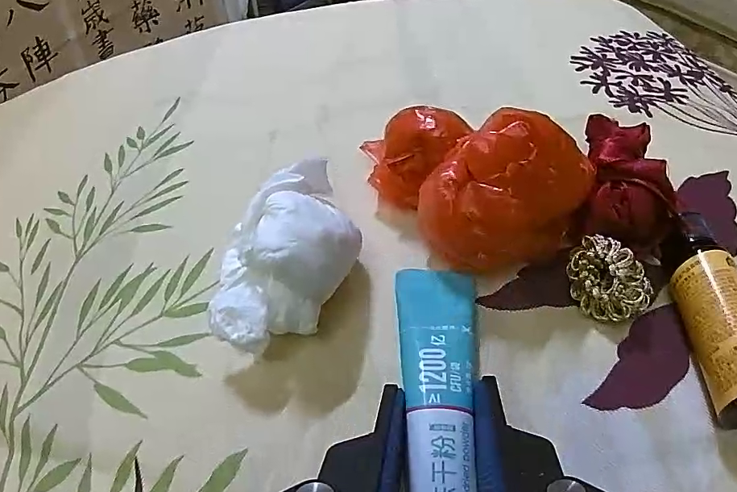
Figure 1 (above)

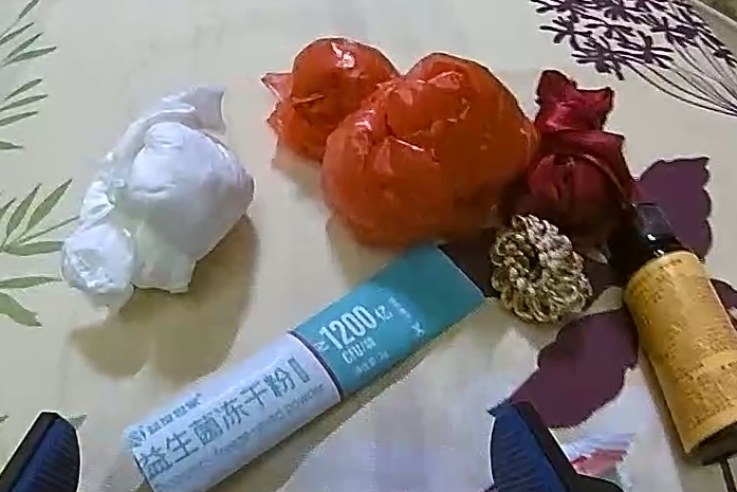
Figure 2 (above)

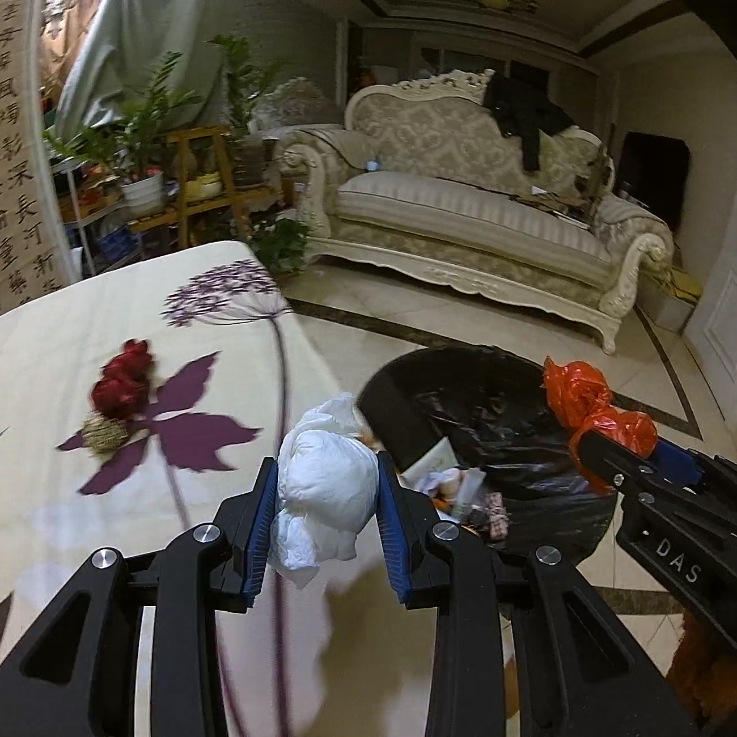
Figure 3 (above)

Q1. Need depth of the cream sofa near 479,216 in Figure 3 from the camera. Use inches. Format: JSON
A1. {"estimate_in": 47.1}

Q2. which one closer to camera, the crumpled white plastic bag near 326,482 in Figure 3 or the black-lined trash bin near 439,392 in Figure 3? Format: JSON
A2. {"estimate": "crumpled white plastic bag"}

